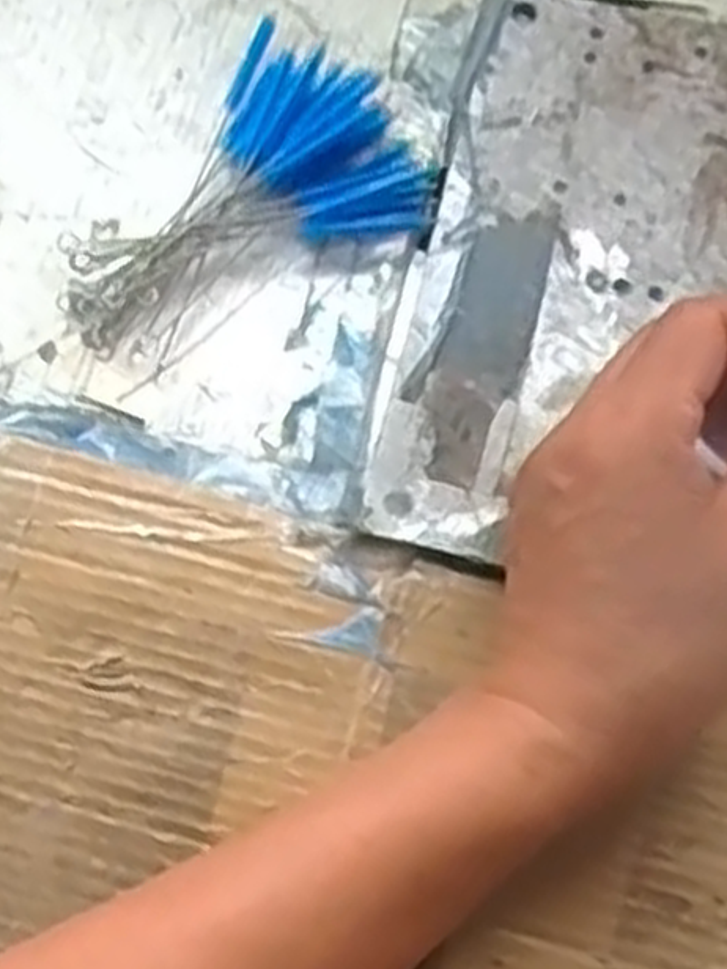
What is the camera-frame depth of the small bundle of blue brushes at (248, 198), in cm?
43.0
